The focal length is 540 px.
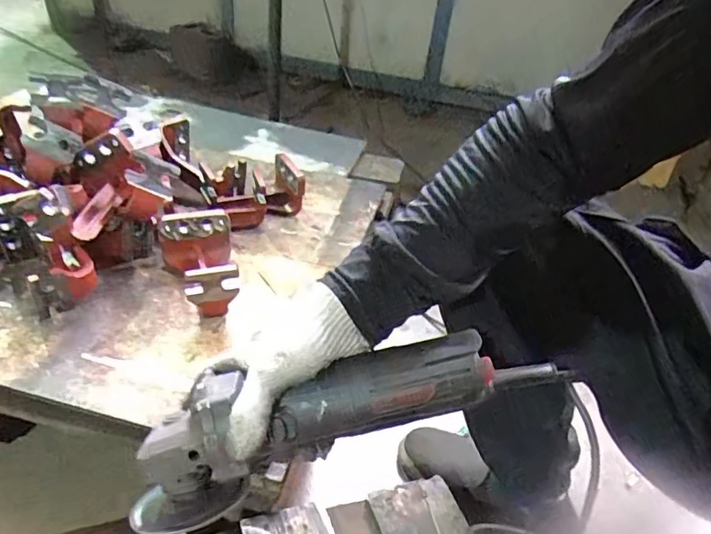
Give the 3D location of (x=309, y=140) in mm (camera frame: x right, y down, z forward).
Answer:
(-116, -301, 1347)

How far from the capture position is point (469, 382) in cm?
38.6

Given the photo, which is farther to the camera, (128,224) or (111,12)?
(111,12)

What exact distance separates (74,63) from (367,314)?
245.1 centimetres

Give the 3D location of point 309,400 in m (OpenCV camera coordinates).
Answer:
(-0.034, 0.097, 0.377)

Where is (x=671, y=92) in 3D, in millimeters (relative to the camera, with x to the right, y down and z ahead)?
(175, -95, 318)

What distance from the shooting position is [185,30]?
2.11 meters

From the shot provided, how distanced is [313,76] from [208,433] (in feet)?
6.14

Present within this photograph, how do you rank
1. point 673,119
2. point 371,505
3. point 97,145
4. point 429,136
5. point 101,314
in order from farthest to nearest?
point 429,136 → point 97,145 → point 101,314 → point 371,505 → point 673,119

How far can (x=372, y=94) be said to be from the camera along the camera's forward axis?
6.940 feet

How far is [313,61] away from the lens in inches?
82.79

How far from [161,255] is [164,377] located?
26.1 cm

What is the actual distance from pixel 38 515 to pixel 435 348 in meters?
0.60

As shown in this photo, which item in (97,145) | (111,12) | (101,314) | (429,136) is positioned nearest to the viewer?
(101,314)

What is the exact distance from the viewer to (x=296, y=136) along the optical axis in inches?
53.17

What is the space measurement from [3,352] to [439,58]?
1.64 metres

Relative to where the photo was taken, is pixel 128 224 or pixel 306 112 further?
pixel 306 112

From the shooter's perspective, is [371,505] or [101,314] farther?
[101,314]

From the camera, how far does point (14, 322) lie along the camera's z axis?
70.0 cm

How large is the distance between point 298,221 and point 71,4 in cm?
208.0

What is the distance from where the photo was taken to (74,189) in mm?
769

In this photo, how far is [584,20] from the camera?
5.939 feet

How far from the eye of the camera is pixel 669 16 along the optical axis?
0.955 ft
